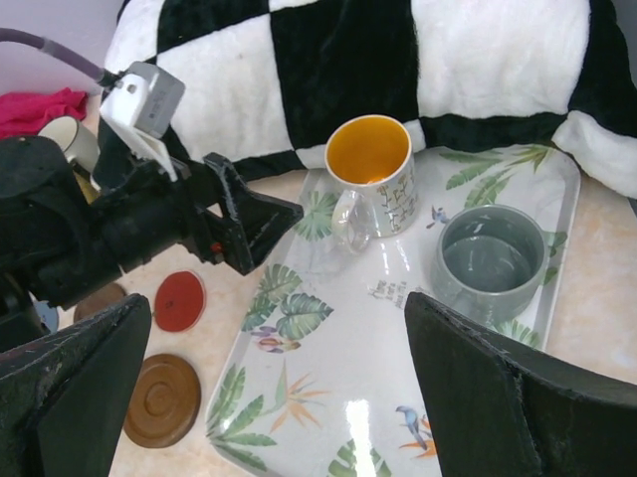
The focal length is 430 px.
Q1. I'm wondering how far the surface at (7, 119) is from the grey cup at (487, 260). (Unit: millimeters)
A1. Roughly 843 millimeters

Q2. How far away does the grey cup at (487, 260) sit from the point where this was shot? (Unit: millimeters)
A2. Roughly 468 millimeters

Q3. What is the depth value of the red coaster at (180, 301)? (Unit: millimeters)
A3. Roughly 563 millimeters

Q4. quick check: the surface at (468, 178) or the surface at (7, 119) closer to cam?
A4. The surface at (468, 178)

Q5. How far into the scene is the surface at (211, 103), counting from the camera? (Unit: millimeters)
A5. Roughly 489 millimeters

Q6. What's the range from the camera to the surface at (213, 103)? (Unit: millimeters)
A6. Roughly 488 millimeters

Q7. Find the distance between the surface at (167, 208) and the camera. (Unit: millimeters)
A7. Roughly 312 millimeters

